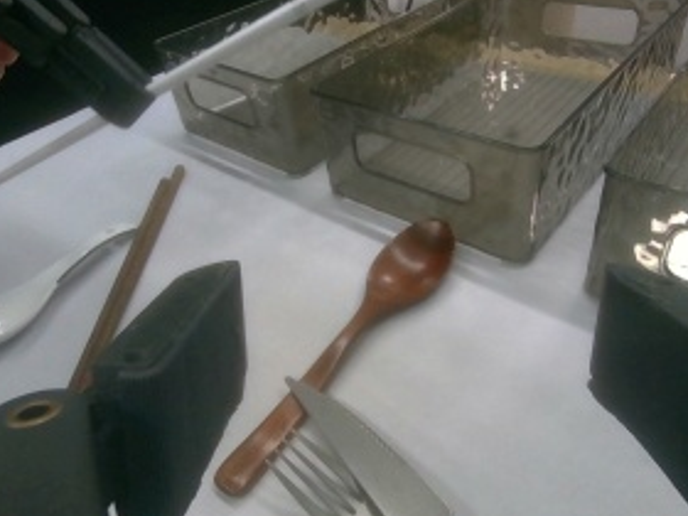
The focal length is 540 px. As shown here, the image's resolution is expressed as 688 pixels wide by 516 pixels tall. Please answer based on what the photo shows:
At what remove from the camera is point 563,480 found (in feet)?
0.683

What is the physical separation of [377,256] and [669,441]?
22.7 centimetres

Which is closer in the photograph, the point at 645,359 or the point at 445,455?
the point at 645,359

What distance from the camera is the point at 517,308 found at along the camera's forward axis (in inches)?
10.93

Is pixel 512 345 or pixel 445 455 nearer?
pixel 445 455

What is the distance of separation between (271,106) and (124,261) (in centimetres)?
14.2

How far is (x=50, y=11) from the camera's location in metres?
0.244

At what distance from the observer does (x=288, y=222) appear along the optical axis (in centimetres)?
36.2

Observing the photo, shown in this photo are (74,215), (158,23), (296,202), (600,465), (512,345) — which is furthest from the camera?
(158,23)

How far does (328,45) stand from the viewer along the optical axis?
0.574m

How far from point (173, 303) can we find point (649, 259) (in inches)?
9.14

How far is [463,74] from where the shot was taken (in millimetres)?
468

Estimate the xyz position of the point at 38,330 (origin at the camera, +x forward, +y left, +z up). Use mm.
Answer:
(318, 177, -42)

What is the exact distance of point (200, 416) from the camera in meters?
0.076

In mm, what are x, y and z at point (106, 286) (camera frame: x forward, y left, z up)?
(339, 147, -18)

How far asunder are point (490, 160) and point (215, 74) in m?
0.226

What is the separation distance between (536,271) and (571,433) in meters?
0.100

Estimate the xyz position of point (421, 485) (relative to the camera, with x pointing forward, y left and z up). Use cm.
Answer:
(20.6, -3.0, -8.8)

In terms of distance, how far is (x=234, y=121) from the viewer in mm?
412

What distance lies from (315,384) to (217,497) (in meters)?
0.063

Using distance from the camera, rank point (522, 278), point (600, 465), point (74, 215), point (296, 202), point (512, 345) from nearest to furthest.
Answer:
1. point (600, 465)
2. point (512, 345)
3. point (522, 278)
4. point (296, 202)
5. point (74, 215)

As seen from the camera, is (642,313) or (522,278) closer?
(642,313)

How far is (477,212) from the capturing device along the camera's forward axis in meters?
0.293
